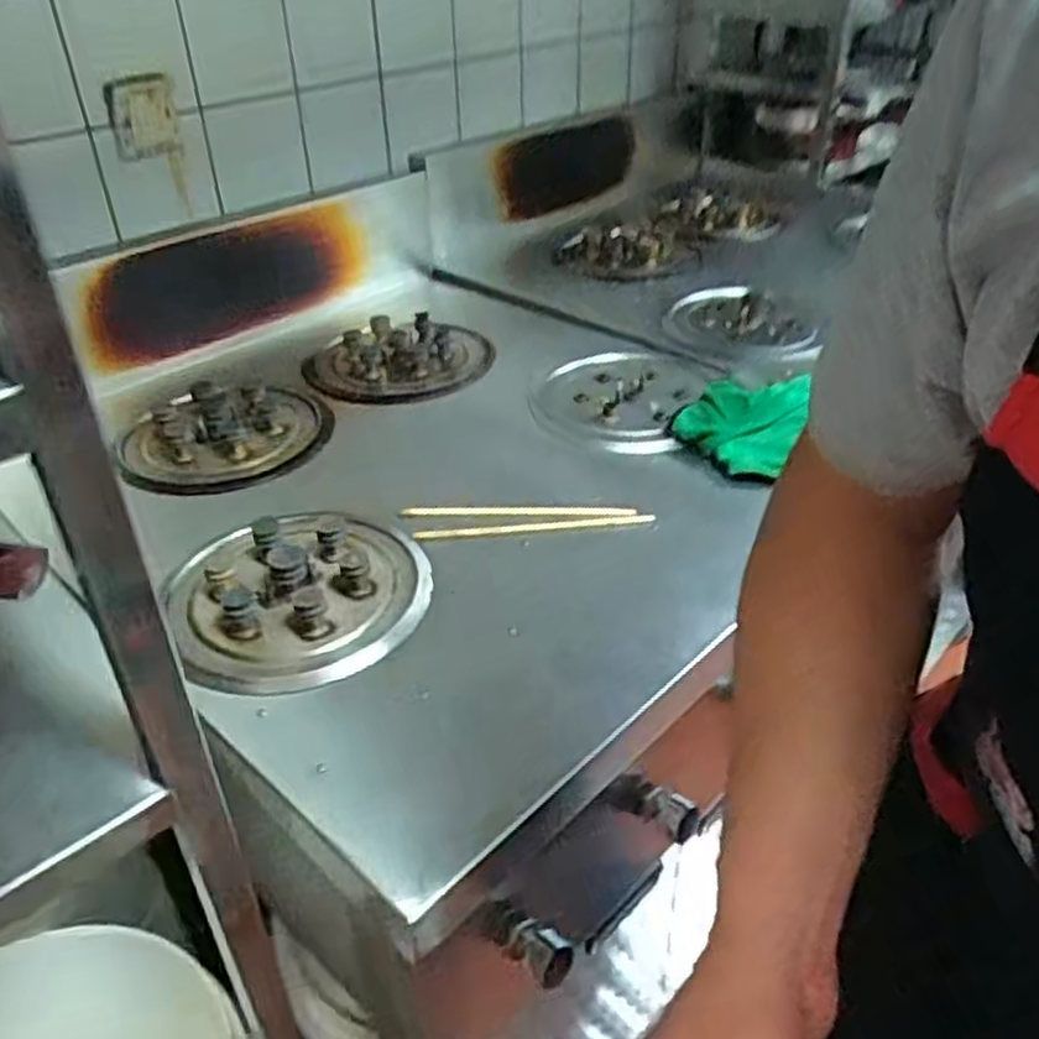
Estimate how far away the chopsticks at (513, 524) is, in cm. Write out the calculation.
Endpoints: (403, 520), (656, 517)
True span ≈ 23.2 cm
Apparent span = √((656 − 403)² + (520 − 517)²) = 253 px
Focal length ≈ 900 px
Depth = focal length × true span ÷ apparent span = 900 × 23.2 ÷ 253 = 82.5 cm
